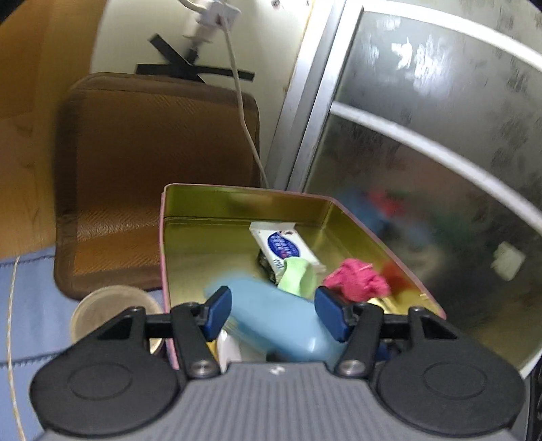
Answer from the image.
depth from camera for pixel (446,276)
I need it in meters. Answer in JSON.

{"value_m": 0.393}

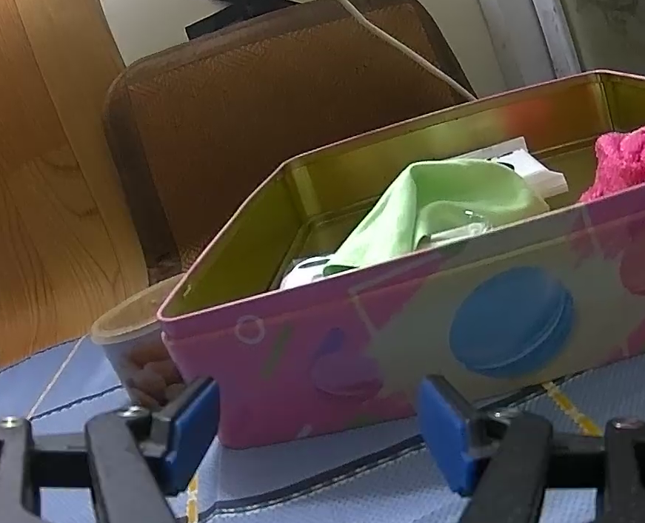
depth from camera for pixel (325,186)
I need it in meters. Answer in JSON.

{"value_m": 0.484}

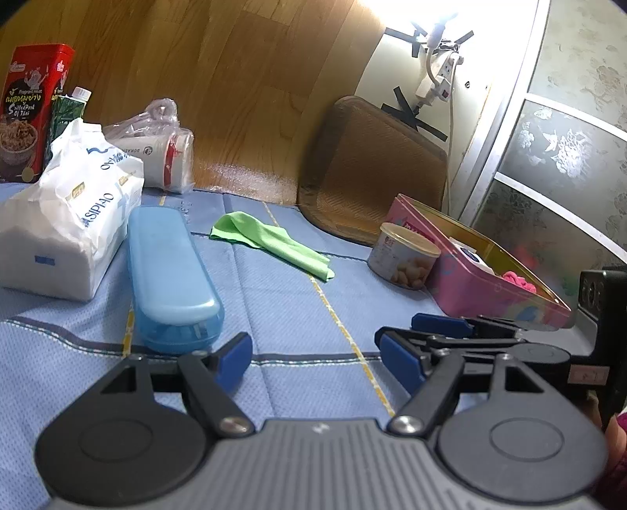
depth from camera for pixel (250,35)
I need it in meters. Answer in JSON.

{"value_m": 0.349}

